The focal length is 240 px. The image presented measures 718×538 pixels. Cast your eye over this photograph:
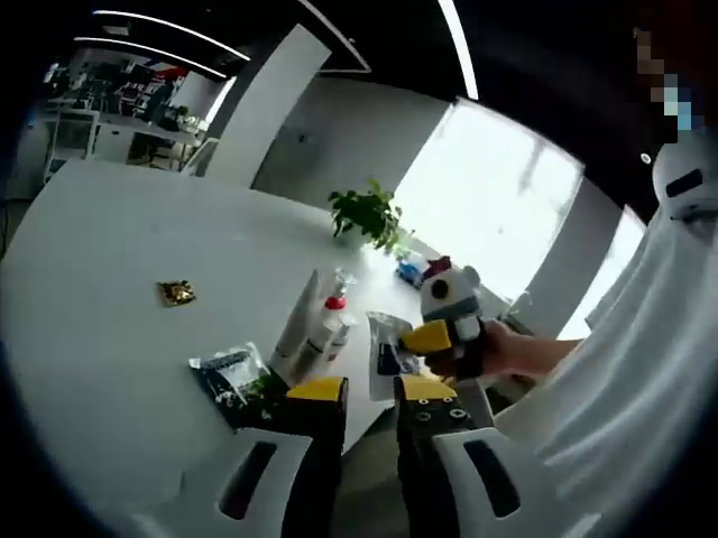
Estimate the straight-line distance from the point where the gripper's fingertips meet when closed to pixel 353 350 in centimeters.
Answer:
37.7

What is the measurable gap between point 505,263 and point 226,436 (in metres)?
2.596

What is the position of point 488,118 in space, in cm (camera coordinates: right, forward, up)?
(145.1, 207.5, 175.4)

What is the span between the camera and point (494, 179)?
7.075ft

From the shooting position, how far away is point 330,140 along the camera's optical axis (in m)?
2.919

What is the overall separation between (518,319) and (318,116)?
147.13 inches

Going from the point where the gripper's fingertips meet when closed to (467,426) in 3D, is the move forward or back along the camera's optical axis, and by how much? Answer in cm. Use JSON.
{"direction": "back", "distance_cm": 6.5}

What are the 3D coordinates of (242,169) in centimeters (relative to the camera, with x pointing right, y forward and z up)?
(-155.9, 258.6, 127.6)

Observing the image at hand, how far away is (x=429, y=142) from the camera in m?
2.455

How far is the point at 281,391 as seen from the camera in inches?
11.45

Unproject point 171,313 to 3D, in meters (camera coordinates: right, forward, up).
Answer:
(-0.305, 0.279, -0.070)

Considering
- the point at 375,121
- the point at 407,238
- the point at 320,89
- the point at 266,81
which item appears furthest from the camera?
the point at 320,89

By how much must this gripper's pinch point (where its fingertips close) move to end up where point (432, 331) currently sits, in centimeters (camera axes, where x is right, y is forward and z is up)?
(5.9, 6.1, -0.1)

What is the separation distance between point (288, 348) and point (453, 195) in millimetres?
2513

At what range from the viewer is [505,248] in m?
2.168

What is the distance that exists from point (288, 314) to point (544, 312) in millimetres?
2507

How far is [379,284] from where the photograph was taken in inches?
37.04

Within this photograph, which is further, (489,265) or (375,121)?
(375,121)

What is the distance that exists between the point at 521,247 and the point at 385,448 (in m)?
2.464

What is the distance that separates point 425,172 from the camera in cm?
250.6

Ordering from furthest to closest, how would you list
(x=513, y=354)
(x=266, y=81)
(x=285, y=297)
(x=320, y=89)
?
(x=320, y=89)
(x=266, y=81)
(x=285, y=297)
(x=513, y=354)

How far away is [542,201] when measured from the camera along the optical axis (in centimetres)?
191.4

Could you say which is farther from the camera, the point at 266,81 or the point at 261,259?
the point at 266,81

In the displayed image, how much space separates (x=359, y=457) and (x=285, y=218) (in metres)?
1.018

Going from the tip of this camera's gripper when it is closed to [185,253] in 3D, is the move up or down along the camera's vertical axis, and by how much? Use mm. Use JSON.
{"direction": "up", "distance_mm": 84}

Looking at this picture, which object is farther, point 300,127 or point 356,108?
point 300,127

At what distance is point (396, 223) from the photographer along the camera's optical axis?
3.835 feet
